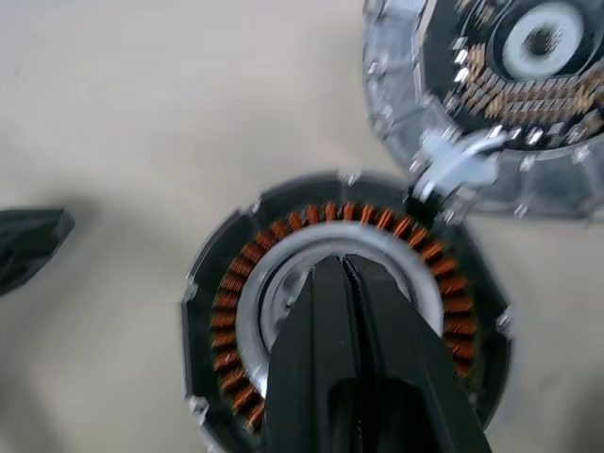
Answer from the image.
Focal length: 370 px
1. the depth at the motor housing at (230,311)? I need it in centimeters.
Its depth is about 11.7 centimeters.
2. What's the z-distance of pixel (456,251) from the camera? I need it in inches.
Maybe 4.4 inches.
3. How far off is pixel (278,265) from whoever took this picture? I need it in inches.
I'd estimate 4.7 inches.
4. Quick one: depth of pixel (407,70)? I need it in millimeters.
Maybe 109 millimeters.
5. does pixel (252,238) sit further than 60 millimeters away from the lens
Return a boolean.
True
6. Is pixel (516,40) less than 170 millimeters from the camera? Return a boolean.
True
